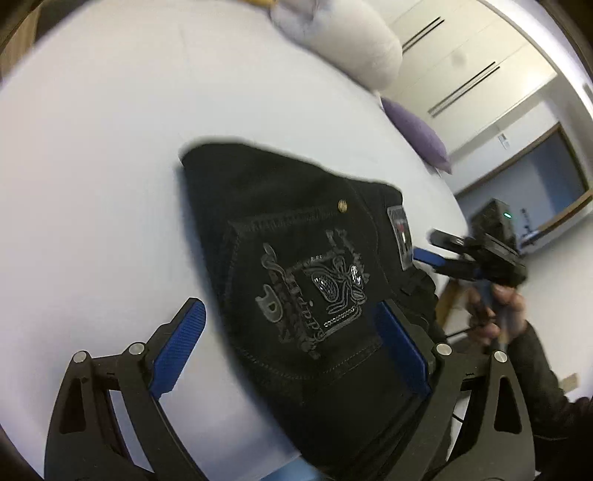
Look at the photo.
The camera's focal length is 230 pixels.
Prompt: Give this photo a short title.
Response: Dark garment on a white surface

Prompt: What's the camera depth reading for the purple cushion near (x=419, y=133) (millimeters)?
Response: 801

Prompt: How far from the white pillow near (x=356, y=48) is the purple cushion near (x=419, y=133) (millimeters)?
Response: 462

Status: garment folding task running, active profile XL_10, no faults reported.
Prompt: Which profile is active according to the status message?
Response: The active profile is XL_10.

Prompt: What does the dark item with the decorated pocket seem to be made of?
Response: It seems to be made of black denim fabric.

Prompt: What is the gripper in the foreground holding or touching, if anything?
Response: Nothing yet; its jaws are open

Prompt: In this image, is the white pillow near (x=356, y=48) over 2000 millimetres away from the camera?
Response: no

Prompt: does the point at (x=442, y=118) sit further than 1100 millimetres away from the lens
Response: yes

